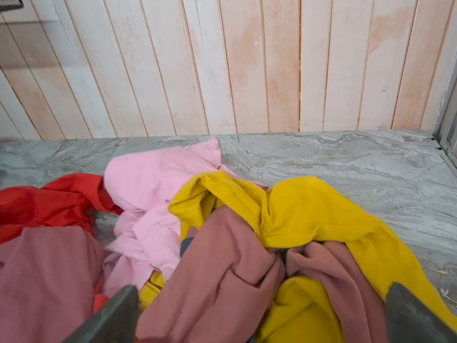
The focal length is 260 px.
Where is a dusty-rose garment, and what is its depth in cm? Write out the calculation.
Position in the image: (199, 322)
Edges: (174, 271), (257, 327)
Apparent size = √((257 - 174)² + (327 - 271)²) = 100 px
True size ≈ 8.7 cm
Distance from the camera = focal length · true size / apparent size = 260 · 8.7 / 100 = 22.6 cm
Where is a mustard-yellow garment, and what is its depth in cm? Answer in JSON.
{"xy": [293, 214], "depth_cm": 26.5}
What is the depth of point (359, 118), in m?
0.529
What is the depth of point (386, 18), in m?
0.435
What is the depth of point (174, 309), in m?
0.230
